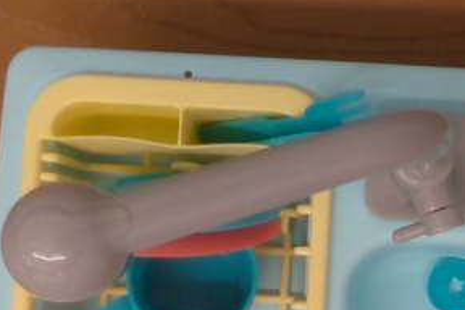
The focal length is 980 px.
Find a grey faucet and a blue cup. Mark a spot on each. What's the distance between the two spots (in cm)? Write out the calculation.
Grey faucet: pixel (73, 234), depth ≈ 25.9 cm
Blue cup: pixel (191, 299), depth ≈ 47.4 cm
Gap in the image plane ≈ 3.7 cm
Depth gap = 47.4 - 25.9 = 21.5 cm
Total distance = sqrt(gap in the image plane^2 + depth gap^2) = sqrt(3.7^2 + 21.5^2) = 21.8 cm
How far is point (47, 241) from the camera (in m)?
0.259
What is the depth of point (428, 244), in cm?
46.0
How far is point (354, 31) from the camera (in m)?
0.553
